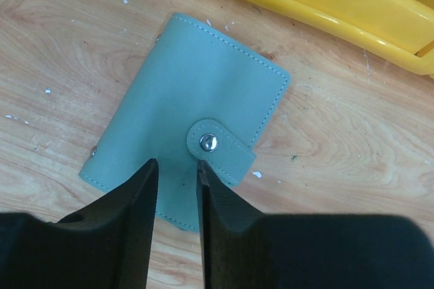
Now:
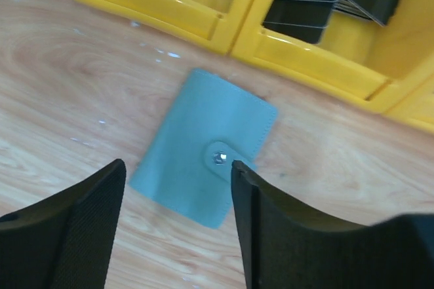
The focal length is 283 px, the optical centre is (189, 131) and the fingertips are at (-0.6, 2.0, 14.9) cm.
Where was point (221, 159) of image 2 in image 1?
[210, 143]
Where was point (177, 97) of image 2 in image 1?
[152, 57]
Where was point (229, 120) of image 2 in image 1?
[223, 90]
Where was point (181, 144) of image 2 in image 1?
[159, 122]
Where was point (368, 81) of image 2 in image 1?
[428, 28]
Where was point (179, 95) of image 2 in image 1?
[153, 53]
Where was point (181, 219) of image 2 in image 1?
[158, 221]
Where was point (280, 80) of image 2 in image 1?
[294, 31]
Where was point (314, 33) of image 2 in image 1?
out of view
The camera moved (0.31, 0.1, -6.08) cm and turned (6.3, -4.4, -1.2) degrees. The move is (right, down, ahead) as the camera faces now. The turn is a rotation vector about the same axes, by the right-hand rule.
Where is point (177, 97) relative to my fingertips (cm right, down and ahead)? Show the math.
In image 1: (152, 57)
Lens distortion: small
Corrected for the turn = (152, 57) rotated by (-6.3, 4.4, 1.2) degrees = (176, 89)
Disparity in y = 89 − 97 = -8 px, too small to triangulate
Estimated depth ≈ 21.5 cm
Right of the camera = (x − centre x) × depth / focal length = (177 − 189) × 21.5 / 283 = -0.9 cm
Down from the camera = (y − centre y) × depth / focal length = (97 − 131) × 21.5 / 283 = -2.6 cm
Offset = (right, down, depth) − fingertips = (-0.9, -2.6, 21.5) − (-0.6, 2.0, 14.9) = (-0.3, -4.6, 6.6) cm
Is that point where the fingertips would close? no
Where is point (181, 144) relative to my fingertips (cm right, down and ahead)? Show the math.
In image 1: (159, 122)
Lens distortion: small
Corrected for the turn = (159, 122) rotated by (-6.3, 4.4, 1.2) degrees = (181, 153)
Disparity in y = 153 − 144 = 9 px, too small to triangulate
Estimated depth ≈ 21.0 cm
Right of the camera = (x − centre x) × depth / focal length = (181 − 189) × 21.0 / 283 = -0.6 cm
Down from the camera = (y − centre y) × depth / focal length = (144 − 131) × 21.0 / 283 = 1.0 cm
Offset = (right, down, depth) − fingertips = (-0.6, 1.0, 21.0) − (-0.6, 2.0, 14.9) = (0.0, -1.0, 6.1) cm
Is that point where the fingertips would close? no
